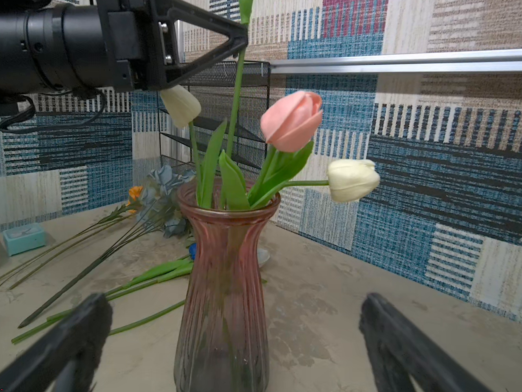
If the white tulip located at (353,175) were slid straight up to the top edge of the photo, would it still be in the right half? Yes.
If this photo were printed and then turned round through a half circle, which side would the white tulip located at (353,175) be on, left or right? Left.
